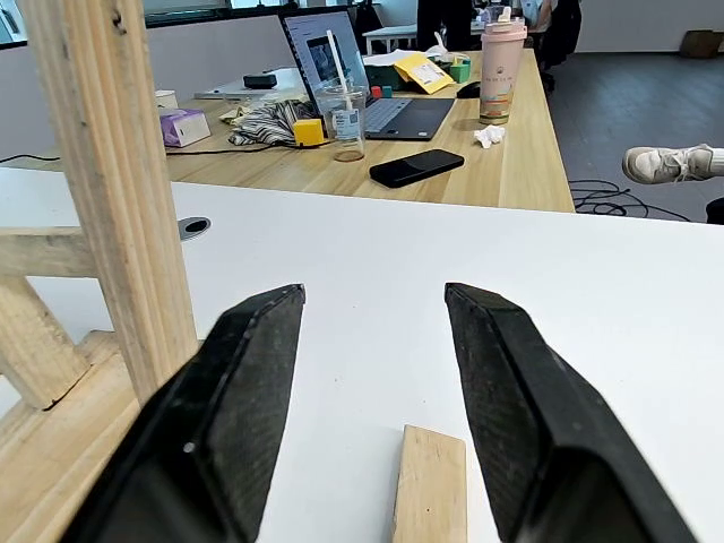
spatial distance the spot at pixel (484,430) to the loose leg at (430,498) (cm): 12.6
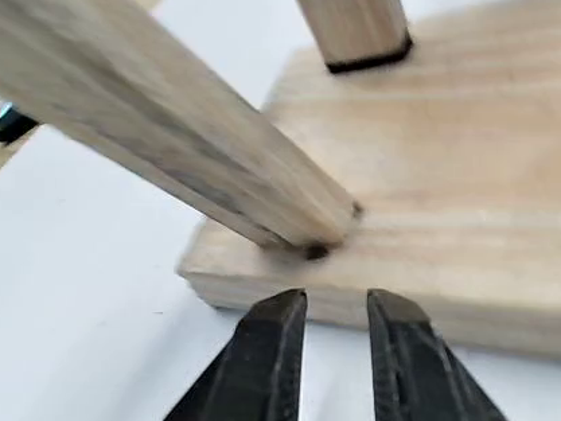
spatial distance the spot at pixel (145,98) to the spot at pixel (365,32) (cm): 12.6
